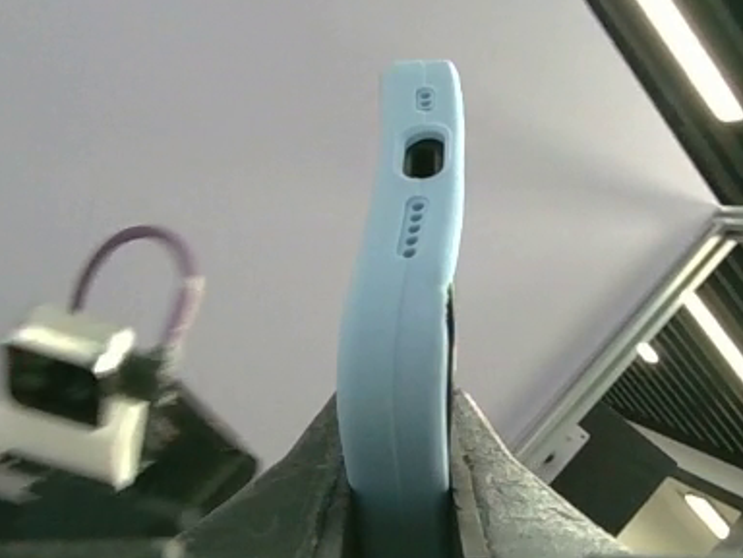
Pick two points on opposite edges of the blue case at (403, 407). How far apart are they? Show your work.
Real span ≈ 1.3 cm
Edges: (337, 406), (447, 408)
Apparent span = √((447 − 337)² + (408 − 406)²) = 110 px
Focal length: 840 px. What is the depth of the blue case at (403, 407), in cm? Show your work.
Depth = focal length × real span / apparent span = 840 × 1.3 / 110 = 9.9 cm
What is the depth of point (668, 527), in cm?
488.1
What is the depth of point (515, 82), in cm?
88.3
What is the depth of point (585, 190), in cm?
93.4
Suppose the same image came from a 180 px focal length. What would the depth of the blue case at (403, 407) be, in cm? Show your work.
Depth = focal length × real span / apparent span = 180 × 1.3 / 110 = 2.1 cm
